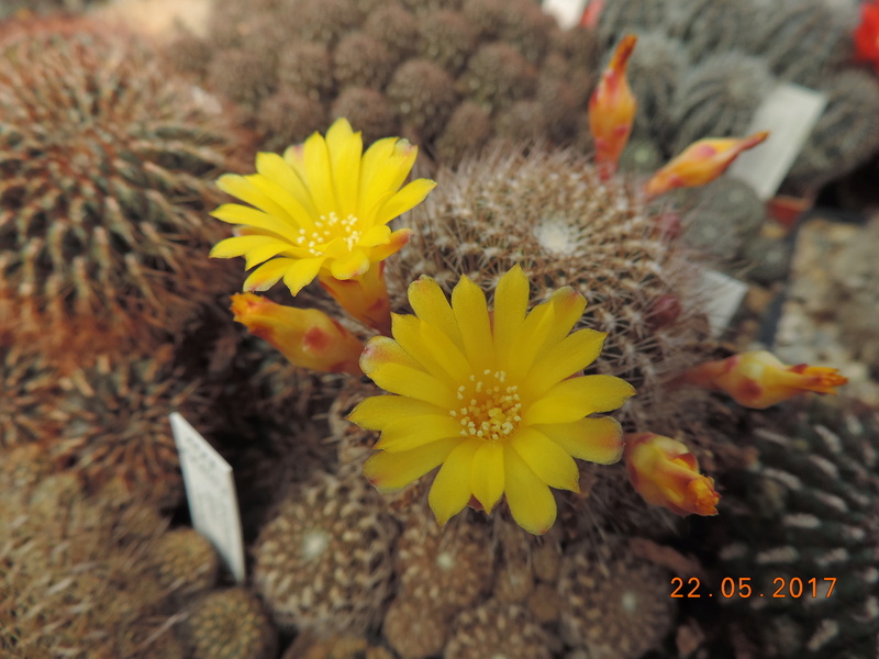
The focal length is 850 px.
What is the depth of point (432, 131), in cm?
22.1
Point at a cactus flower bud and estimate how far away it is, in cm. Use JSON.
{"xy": [764, 378], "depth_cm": 13.3}
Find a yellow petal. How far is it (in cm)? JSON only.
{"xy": [578, 399], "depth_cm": 11.6}
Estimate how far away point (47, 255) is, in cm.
16.6
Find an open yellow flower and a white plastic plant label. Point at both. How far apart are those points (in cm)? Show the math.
Open yellow flower: at (489, 400), depth ≈ 12.4 cm
White plastic plant label: at (211, 493), depth ≈ 16.6 cm
Gap across the image ≈ 5.7 cm
Depth gap = 16.6 - 12.4 = 4.2 cm
Total distance = sqrt(gap across the image^2 + depth gap^2) = sqrt(5.7^2 + 4.2^2) = 7.1 cm
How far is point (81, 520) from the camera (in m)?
0.164
